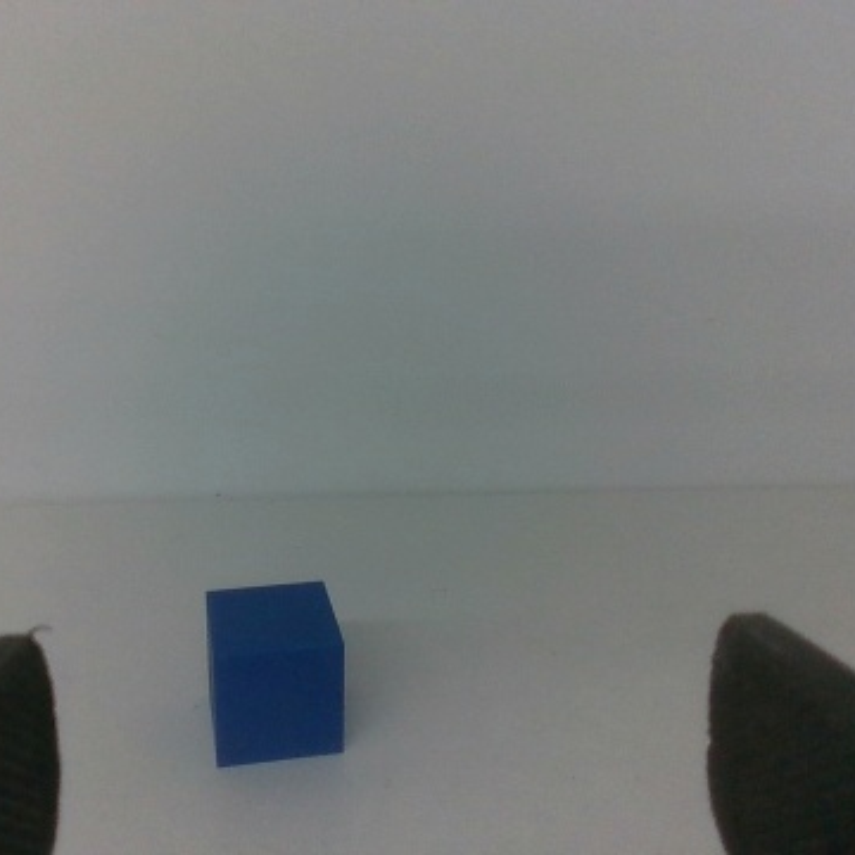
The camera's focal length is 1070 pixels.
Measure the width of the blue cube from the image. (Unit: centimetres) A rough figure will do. 5 cm.
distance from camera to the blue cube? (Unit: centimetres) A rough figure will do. 42 cm.
